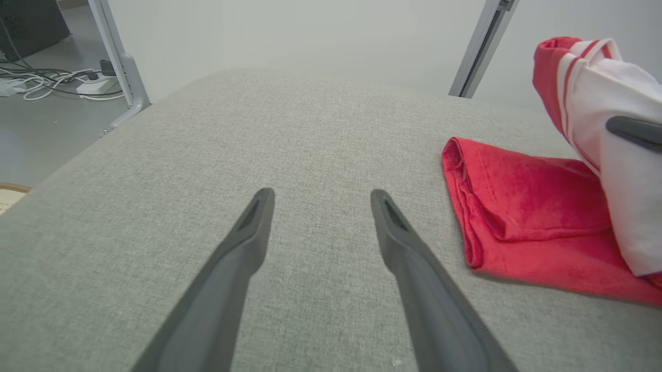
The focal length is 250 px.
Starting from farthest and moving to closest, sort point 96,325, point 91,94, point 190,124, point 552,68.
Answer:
point 91,94
point 190,124
point 552,68
point 96,325

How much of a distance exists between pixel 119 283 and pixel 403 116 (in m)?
0.311

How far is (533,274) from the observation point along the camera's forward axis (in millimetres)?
154

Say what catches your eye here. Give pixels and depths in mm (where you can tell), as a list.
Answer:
- raised band (611, 104)
- garment (522, 206): 187 mm

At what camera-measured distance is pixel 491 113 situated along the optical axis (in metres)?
0.353

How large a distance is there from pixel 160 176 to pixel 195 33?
2.305 feet

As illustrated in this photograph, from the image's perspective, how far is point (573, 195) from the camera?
0.626ft

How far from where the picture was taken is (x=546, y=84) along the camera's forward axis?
18.4cm

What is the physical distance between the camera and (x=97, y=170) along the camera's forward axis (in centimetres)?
22.1

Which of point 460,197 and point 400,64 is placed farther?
point 400,64

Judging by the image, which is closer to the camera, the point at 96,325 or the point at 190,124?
the point at 96,325

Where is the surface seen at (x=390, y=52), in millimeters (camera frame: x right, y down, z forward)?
(155, -323, 646)

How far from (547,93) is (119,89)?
1519mm

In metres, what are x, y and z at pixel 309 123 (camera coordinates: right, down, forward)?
(-0.024, -0.062, 0.287)

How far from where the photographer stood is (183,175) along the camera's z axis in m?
0.214

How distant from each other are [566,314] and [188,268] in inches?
9.31

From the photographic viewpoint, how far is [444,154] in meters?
0.243

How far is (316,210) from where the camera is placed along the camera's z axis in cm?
19.3
